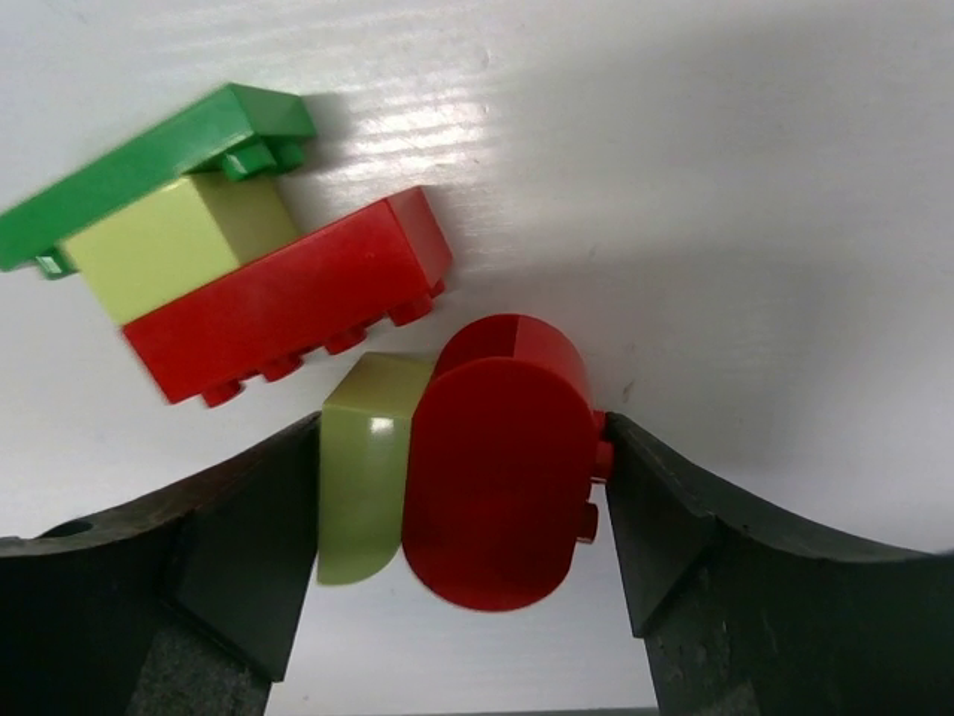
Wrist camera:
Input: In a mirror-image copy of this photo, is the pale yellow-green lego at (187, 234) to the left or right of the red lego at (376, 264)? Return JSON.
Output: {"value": "right"}
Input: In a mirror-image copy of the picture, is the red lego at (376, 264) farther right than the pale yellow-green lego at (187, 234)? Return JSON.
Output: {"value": "no"}
